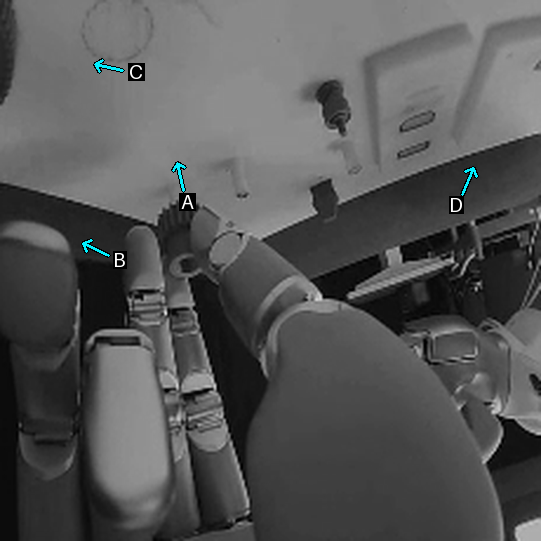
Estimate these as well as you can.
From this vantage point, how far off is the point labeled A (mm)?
170 millimetres

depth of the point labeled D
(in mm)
304 millimetres

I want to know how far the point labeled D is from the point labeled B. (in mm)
375 millimetres

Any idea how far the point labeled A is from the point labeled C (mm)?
76 millimetres

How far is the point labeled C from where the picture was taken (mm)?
95 millimetres

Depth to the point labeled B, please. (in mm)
215 millimetres

